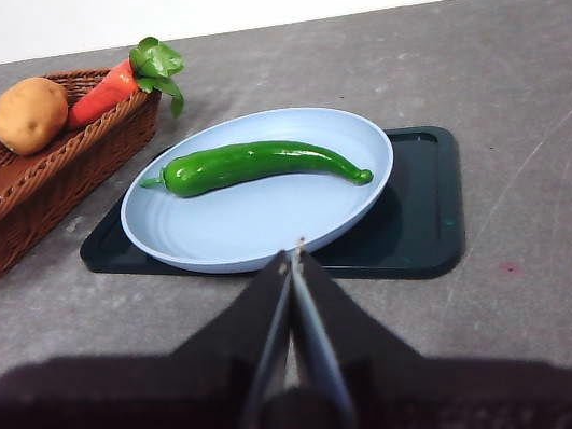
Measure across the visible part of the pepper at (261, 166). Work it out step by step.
Physical size ≈ 14.3 cm
Edges: (161, 173), (347, 160)
Apparent size = √((347 - 161)² + (173 - 160)²) = 186 px
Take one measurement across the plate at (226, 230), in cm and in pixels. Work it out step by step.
Physical size ≈ 18.8 cm
Edges: (126, 234), (390, 145)
Apparent size = √((390 - 126)² + (234 - 145)²) = 279 px
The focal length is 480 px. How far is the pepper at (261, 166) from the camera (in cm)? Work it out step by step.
Depth = focal length · physical size / apparent size = 480 · 14.3 / 186 = 36.9 cm
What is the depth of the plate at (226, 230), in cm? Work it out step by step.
Depth = focal length · physical size / apparent size = 480 · 18.8 / 279 = 32.3 cm
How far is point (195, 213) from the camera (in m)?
0.37
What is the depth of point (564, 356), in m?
0.22
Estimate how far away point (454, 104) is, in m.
0.43
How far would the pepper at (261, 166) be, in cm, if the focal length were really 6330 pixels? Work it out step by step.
Depth = focal length · physical size / apparent size = 6330 · 14.3 / 186 = 486.7 cm
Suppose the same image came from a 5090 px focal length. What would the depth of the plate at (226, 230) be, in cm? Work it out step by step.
Depth = focal length · physical size / apparent size = 5090 · 18.8 / 279 = 343.0 cm
